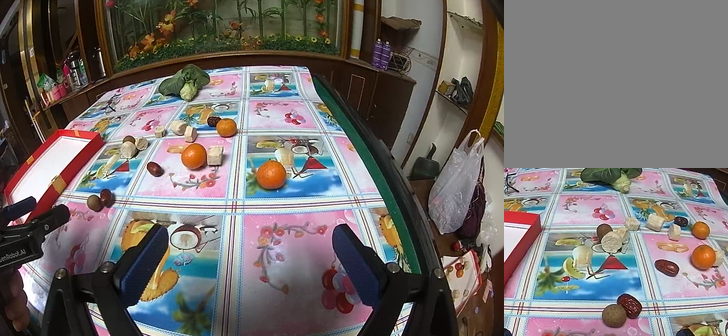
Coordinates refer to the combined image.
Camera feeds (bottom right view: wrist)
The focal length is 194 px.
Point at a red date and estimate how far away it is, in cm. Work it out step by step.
Location: (630, 306)
Edge pixels: (621, 294), (638, 315)
Size in pixels = √((638 − 621)² + (315 − 294)²) = 27 px
Actual size ≈ 2.7 cm
Distance = focal length × actual size ÷ size in pixels = 194 × 2.7 ÷ 27 = 19.4 cm
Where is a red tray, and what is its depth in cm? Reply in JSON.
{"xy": [515, 262], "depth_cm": 22.0}
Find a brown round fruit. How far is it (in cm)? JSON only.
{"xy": [614, 315], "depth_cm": 16.8}
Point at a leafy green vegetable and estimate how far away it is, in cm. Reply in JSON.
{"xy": [612, 169], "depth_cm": 38.3}
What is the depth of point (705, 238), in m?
0.292
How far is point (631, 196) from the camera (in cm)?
39.1
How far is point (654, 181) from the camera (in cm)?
45.7
